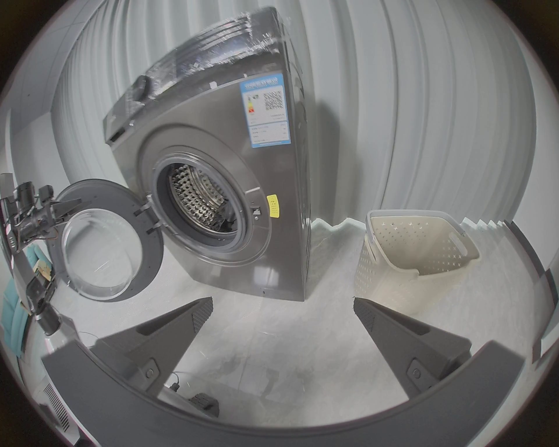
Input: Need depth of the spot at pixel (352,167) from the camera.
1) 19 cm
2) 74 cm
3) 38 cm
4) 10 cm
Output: 2) 74 cm
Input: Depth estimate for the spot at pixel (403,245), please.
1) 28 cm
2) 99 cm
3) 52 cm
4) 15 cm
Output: 3) 52 cm
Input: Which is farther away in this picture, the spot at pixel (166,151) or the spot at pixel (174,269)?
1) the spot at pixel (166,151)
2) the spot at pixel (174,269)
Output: 2) the spot at pixel (174,269)
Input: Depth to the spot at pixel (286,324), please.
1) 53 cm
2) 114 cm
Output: 1) 53 cm
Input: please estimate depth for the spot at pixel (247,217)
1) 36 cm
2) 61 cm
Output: 1) 36 cm
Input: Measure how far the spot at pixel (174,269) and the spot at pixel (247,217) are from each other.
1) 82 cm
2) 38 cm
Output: 1) 82 cm
